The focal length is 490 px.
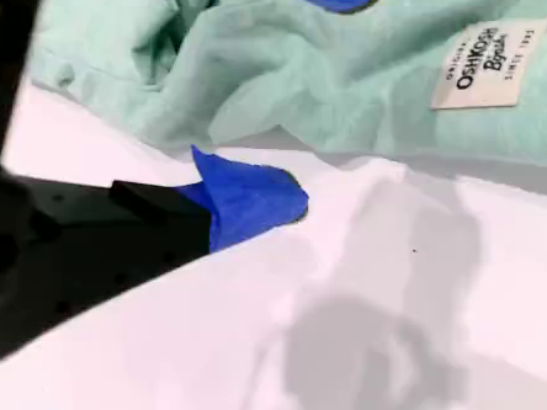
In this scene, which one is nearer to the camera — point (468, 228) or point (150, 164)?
point (468, 228)

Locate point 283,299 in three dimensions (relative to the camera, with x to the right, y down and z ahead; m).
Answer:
(0.004, 0.036, 0.184)

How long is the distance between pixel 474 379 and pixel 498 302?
24 millimetres

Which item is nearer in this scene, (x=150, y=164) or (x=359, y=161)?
(x=359, y=161)

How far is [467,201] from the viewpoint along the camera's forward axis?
142 mm

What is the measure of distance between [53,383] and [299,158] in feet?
0.627

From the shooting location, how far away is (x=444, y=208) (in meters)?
0.146

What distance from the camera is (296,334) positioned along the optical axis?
178 mm

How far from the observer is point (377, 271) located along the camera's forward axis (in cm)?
15.9

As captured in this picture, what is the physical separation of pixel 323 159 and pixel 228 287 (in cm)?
6.8

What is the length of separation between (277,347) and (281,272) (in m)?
0.029

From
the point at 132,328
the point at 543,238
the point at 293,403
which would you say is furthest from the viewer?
the point at 132,328

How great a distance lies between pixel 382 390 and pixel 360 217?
0.191 feet

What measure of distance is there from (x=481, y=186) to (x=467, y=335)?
4.4cm

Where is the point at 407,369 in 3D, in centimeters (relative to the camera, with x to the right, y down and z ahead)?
(4.2, 5.2, 14.7)

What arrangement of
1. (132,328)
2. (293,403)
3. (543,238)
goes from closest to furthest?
(543,238) < (293,403) < (132,328)

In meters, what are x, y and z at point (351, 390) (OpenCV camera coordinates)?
(0.026, 0.063, 0.159)

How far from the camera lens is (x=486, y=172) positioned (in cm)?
14.0

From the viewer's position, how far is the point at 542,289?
12.4cm

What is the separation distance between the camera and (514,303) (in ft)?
0.421

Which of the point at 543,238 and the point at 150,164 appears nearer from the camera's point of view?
the point at 543,238

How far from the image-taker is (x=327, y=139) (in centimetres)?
16.9

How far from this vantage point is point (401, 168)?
159mm
